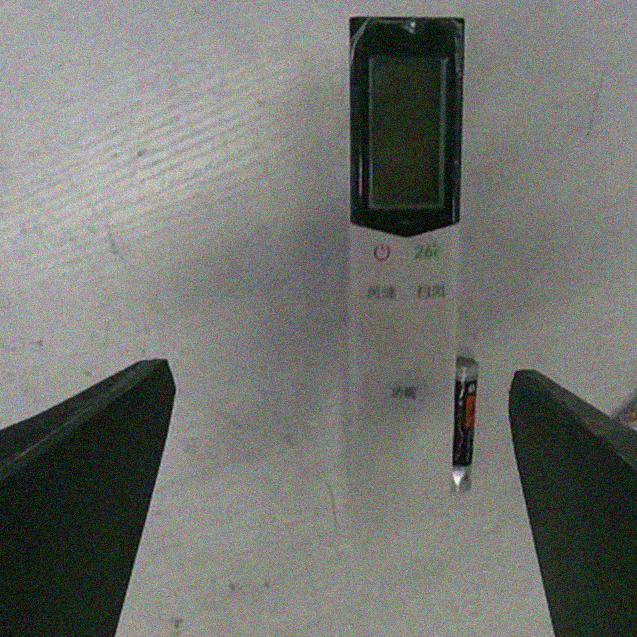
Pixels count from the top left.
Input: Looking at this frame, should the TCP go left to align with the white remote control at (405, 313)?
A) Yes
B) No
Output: B)
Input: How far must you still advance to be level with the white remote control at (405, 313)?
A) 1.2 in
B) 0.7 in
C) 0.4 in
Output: A)
